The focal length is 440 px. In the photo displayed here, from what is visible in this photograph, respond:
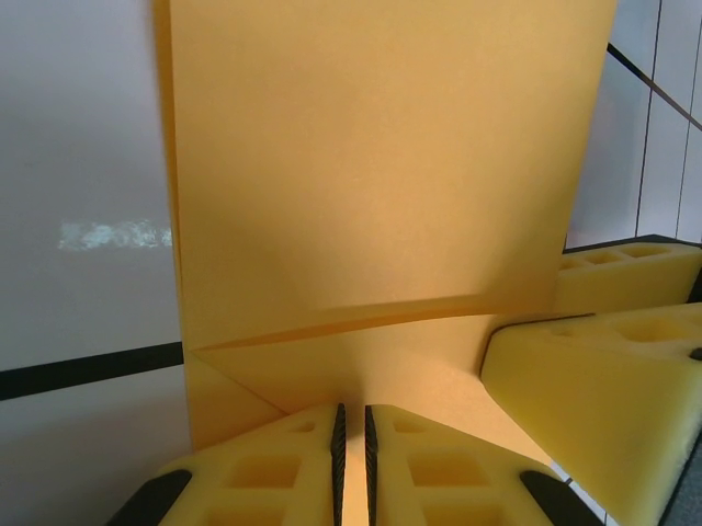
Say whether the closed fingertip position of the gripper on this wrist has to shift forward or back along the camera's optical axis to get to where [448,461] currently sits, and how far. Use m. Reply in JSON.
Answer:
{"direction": "back", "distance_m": 0.023}

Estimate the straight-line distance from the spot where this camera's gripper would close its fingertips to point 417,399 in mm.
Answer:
25

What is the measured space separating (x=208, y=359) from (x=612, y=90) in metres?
0.21

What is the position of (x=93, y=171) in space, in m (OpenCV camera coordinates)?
(-0.036, -0.013, 0.061)

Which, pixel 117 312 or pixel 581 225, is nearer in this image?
pixel 117 312

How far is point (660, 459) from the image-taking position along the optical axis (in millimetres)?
70

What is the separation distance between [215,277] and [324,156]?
32mm

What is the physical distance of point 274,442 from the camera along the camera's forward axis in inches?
2.87

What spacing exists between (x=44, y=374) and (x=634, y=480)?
0.09 metres

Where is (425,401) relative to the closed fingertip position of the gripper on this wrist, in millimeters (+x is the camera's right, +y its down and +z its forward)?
(19, 2, 21)

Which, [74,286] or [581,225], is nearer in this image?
[74,286]

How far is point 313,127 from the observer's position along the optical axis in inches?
3.27

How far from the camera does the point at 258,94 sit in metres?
0.08

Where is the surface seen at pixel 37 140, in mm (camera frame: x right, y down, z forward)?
(-41, -16, 57)

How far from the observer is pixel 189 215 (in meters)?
0.07

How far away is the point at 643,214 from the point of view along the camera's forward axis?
24.9 centimetres

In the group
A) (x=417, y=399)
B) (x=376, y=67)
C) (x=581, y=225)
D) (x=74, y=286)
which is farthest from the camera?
(x=581, y=225)

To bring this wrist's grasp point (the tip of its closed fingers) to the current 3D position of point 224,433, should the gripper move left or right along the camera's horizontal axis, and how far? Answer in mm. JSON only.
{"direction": "left", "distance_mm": 25}

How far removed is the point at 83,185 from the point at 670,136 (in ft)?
1.08

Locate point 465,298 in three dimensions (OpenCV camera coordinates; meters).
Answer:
(0.032, 0.009, 0.119)

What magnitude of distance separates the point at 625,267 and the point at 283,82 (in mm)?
102

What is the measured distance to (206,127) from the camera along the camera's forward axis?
0.233ft

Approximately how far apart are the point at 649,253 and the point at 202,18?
133 mm

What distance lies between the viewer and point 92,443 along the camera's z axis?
6.5 cm

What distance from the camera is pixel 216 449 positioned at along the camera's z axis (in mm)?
71

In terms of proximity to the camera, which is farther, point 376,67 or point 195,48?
point 376,67

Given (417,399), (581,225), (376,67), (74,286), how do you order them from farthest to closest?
(581,225) > (417,399) > (376,67) > (74,286)
